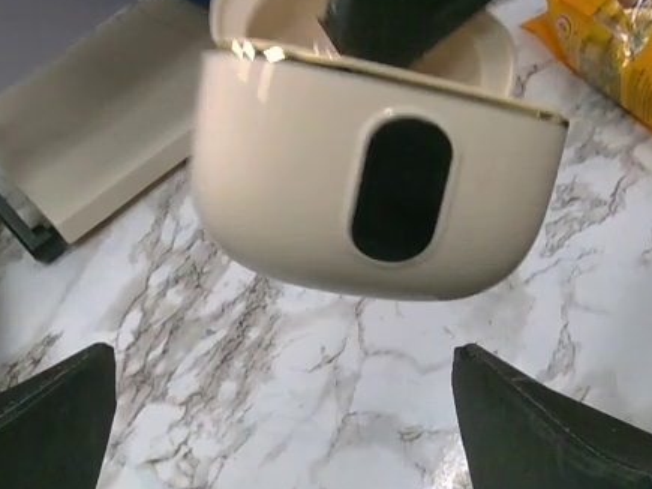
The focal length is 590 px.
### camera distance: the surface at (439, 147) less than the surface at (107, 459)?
Yep.

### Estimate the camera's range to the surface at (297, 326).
Somewhere near 38.4 centimetres.

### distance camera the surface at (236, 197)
The depth is 7.5 centimetres.

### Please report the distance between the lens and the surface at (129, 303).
Maybe 42.5 centimetres.

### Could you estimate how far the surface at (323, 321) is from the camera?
About 38.2 centimetres from the camera.

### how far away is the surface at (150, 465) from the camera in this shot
Approximately 34.0 centimetres.

